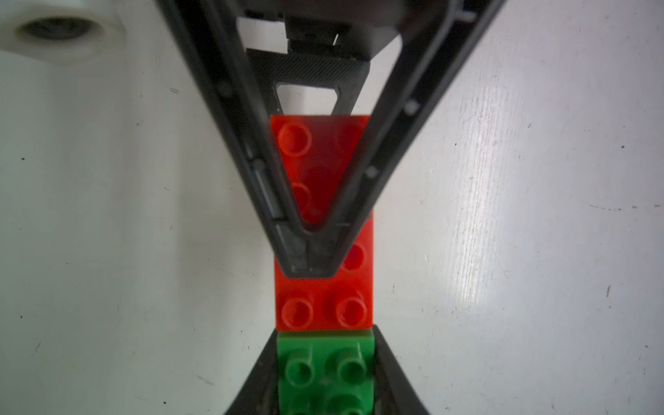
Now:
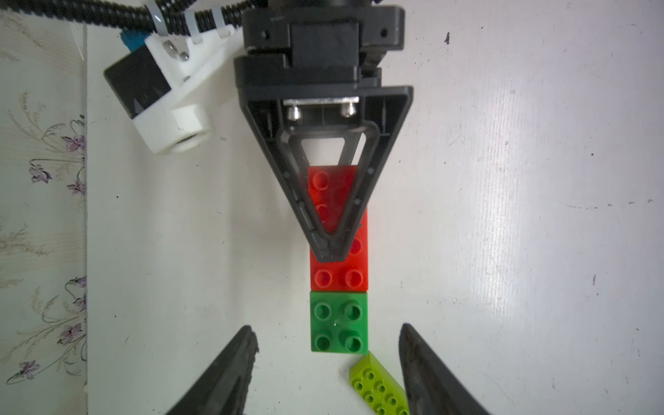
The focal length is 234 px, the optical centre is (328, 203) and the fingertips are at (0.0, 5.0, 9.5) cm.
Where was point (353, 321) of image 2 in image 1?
[352, 387]
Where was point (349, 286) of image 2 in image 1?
[342, 325]
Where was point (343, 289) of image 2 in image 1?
[333, 328]
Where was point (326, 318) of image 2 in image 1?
[306, 383]
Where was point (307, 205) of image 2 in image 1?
[271, 169]
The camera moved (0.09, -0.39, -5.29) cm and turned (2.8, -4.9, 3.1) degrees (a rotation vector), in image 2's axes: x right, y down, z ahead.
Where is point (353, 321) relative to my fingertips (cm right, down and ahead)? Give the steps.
In image 1: (352, 387)
Lens distortion: small
With the camera's turn undone = (352, 387) rotated by (-2.8, 4.9, -3.1) degrees = (385, 407)
Disparity in y = 407 - 321 = 86 px
Pixels from centre = 407 - 203 = 204 px
Depth = (focal length * move down - pixels from centre * move ahead) / disparity = (234 * (-0.39) - 204 * (-5.29)) / 86 = (-91.26 - (-1079.16)) / 86 = 987.9 / 86 = 11.5 cm
Right of the camera ~ 1.2 cm
Down from the camera ~ 5.4 cm
From the fingertips = (right, down, depth) - fingertips = (1.2, 5.4, 11.5) - (0.0, 5.0, 9.5) = (1.2, 0.4, 2.0) cm
If I closed now, would that point be between the fingertips? no
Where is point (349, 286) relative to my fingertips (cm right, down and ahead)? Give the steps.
In image 1: (342, 325)
Lens distortion: small
With the camera's turn undone = (342, 325) rotated by (-2.8, 4.9, -3.1) degrees = (370, 340)
Disparity in y = 340 - 286 = 54 px
Pixels from centre = 340 - 203 = 137 px
Depth = (focal length * move down - pixels from centre * move ahead) / disparity = (234 * (-0.39) - 137 * (-5.29)) / 54 = (-91.26 - (-724.73)) / 54 = 633.47 / 54 = 11.7 cm
Right of the camera ~ 1.0 cm
Down from the camera ~ 3.9 cm
From the fingertips = (right, down, depth) - fingertips = (1.0, 3.9, 11.7) - (0.0, 5.0, 9.5) = (1.0, -1.1, 2.2) cm
If I closed now, would that point be between the fingertips? no
